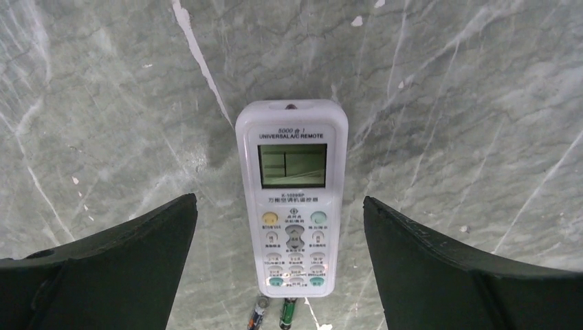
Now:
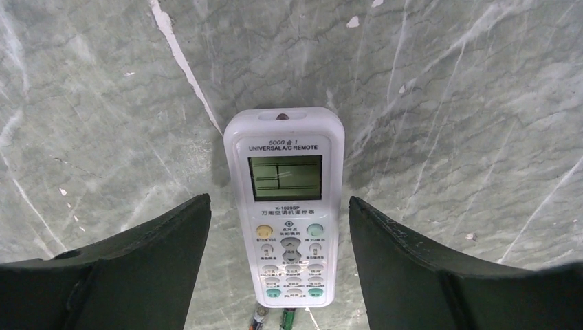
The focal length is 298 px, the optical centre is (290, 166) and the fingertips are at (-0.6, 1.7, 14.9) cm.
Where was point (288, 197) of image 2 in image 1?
[294, 185]
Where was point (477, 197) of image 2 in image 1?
[470, 190]
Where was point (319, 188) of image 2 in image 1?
[323, 176]
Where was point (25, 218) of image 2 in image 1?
[35, 206]
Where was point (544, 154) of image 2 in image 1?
[532, 148]
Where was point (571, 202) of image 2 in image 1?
[558, 196]
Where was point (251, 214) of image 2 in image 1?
[258, 201]
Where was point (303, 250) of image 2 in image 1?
[306, 238]
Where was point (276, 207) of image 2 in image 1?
[282, 195]
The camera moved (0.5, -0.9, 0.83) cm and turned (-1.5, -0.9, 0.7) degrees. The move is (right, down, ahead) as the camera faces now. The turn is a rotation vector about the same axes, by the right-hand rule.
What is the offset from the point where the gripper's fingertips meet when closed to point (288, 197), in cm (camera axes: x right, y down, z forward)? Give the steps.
In image 1: (294, 185)
Lens distortion: small
With the camera's turn undone = (294, 185) rotated by (1.5, 0.9, -0.7) degrees = (299, 177)
Shift in y = 177 - 197 = -20 px
Pixels from centre = 177 - 166 = 11 px
Depth = (focal length · move down - pixels from centre · move ahead) / shift = (298 · (-0.9) - 11 · 0.83) / (-20) = (-268.2 - 9.13) / (-20) = -277.33 / (-20) = 13.9 cm
Right of the camera = (x - centre x) · depth / focal length = (288 - 290) · 13.9 / 298 = -0.1 cm
Down from the camera = (y - centre y) · depth / focal length = (197 - 166) · 13.9 / 298 = 1.4 cm
From the fingertips = (right, down, depth) - fingertips = (-0.1, 1.4, 13.9) - (-0.6, 1.7, 14.9) = (0.5, -0.3, -1.0) cm
Between the fingers? maybe
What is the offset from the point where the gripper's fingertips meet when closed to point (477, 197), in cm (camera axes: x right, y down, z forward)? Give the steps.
In image 1: (470, 190)
Lens distortion: small
With the camera's turn undone = (470, 190) rotated by (1.5, 0.9, -0.7) degrees = (476, 180)
Shift in y = 180 - 197 = -17 px
Pixels from centre = 180 - 166 = 14 px
Depth = (focal length · move down - pixels from centre · move ahead) / shift = (298 · (-0.9) - 14 · 0.83) / (-17) = (-268.2 - 11.62) / (-17) = -279.82 / (-17) = 16.5 cm
Right of the camera = (x - centre x) · depth / focal length = (477 - 290) · 16.5 / 298 = 10.4 cm
Down from the camera = (y - centre y) · depth / focal length = (197 - 166) · 16.5 / 298 = 1.7 cm
From the fingertips = (right, down, depth) - fingertips = (10.4, 1.7, 16.5) - (-0.6, 1.7, 14.9) = (11.0, 0.0, 1.6) cm
Between the fingers? no
